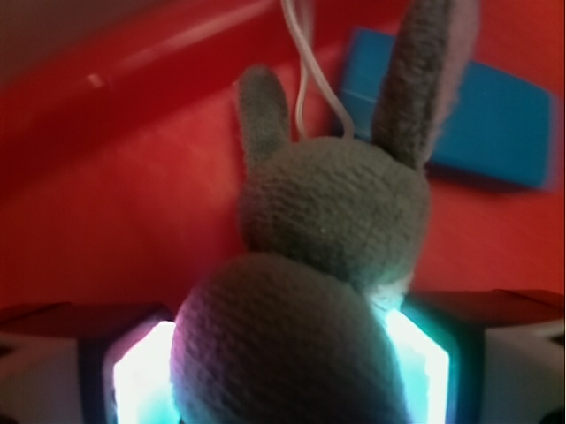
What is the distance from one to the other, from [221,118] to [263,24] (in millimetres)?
27

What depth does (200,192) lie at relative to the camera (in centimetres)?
8.2

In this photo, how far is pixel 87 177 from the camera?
80 millimetres

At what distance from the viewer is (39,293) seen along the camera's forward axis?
0.079 metres

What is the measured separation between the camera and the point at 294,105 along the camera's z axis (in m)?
0.084

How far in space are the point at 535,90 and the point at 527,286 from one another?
0.062 metres

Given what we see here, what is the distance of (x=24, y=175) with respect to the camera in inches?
3.06

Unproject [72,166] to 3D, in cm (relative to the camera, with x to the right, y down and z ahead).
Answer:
(-5.5, -1.4, 8.0)

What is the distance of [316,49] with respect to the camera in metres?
0.083

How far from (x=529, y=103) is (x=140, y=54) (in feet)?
0.348

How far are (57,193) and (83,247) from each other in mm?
17

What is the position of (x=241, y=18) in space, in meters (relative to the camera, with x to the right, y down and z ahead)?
(-0.007, -0.051, 0.072)

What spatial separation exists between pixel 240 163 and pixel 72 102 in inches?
1.85

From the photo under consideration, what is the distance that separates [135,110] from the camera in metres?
0.078

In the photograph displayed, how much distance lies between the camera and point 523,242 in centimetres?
8.9

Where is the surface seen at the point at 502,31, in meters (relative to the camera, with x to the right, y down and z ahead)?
(0.079, -0.063, 0.088)

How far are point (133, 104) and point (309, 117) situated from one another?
49 millimetres

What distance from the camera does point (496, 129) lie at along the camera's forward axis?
74 mm
